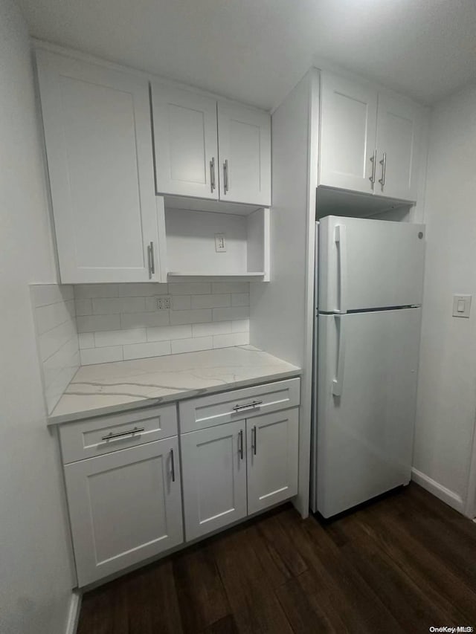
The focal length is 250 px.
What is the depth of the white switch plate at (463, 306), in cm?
144.9
